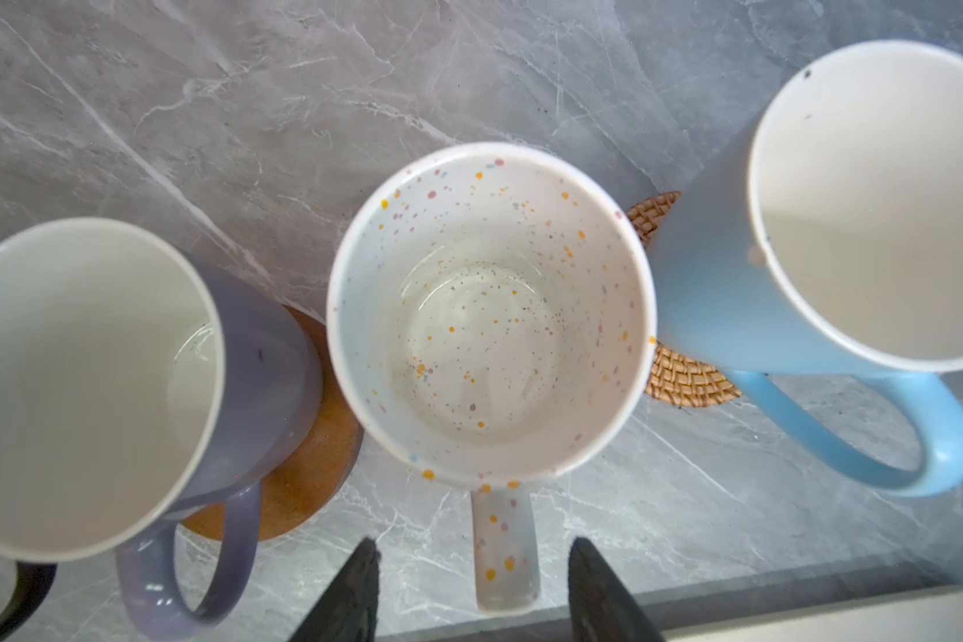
1. Should the jaws be shifted right to match up with the lavender mug at (89, 458)?
no
2. How far should I advance the hand so its fingertips are level with the woven round coaster at (687, 384)?
approximately 10.5cm
3. Which side would I find the woven round coaster at (687, 384) on relative to my fingers, left or right?
right
4. how far ahead along the gripper direction is the lavender mug at (89, 458)
approximately 4.5cm
